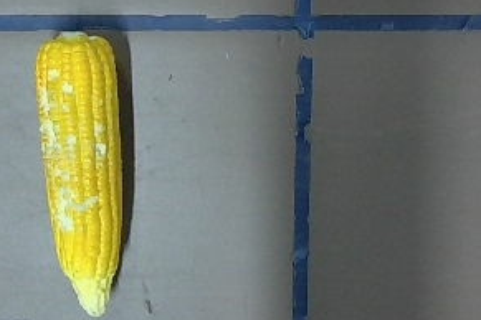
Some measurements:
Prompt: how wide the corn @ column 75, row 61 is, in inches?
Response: roughly 1.8 in

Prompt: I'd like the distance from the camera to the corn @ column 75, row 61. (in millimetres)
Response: roughly 446 mm

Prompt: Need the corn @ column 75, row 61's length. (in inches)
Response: roughly 7.2 in

